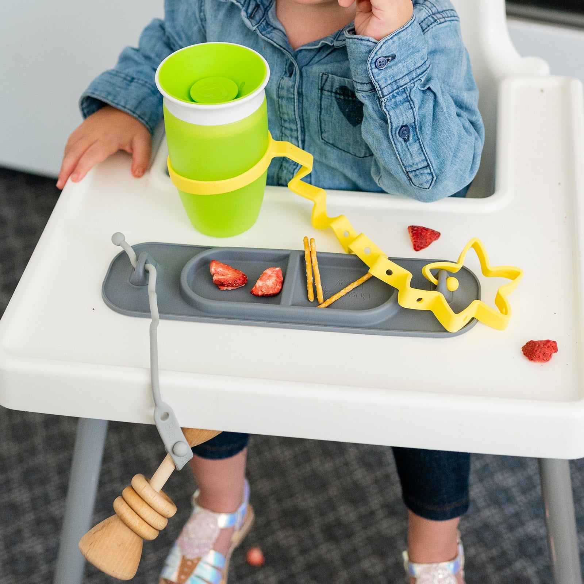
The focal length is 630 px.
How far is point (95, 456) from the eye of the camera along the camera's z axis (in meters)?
0.71

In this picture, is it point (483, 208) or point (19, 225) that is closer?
point (483, 208)

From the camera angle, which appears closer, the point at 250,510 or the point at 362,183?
the point at 362,183

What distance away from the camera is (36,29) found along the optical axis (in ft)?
3.72

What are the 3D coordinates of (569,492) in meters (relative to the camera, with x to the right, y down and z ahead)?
(0.32, 0.23, 0.72)

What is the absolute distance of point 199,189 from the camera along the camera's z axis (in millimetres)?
572

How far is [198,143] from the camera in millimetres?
542

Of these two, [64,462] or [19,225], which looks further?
[19,225]

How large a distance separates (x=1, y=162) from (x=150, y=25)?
756mm

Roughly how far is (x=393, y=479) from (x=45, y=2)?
101 centimetres

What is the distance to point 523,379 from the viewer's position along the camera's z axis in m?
0.50

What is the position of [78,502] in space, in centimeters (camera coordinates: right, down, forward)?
(-25, 24, 73)

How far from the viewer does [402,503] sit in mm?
1021

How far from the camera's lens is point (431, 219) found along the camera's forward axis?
636mm

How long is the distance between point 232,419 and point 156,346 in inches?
3.4

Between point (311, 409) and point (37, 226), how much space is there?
1092mm

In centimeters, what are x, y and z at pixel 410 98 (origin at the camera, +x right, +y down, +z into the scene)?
(11, -18, 60)

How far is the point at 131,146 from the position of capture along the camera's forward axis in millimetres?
715

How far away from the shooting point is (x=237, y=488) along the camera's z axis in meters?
0.90

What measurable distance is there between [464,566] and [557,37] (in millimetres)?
868

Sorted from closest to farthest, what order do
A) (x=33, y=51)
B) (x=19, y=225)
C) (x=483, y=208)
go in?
1. (x=483, y=208)
2. (x=33, y=51)
3. (x=19, y=225)

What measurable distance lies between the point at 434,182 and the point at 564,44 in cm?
62

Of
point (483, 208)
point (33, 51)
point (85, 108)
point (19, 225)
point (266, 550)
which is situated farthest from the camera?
point (19, 225)
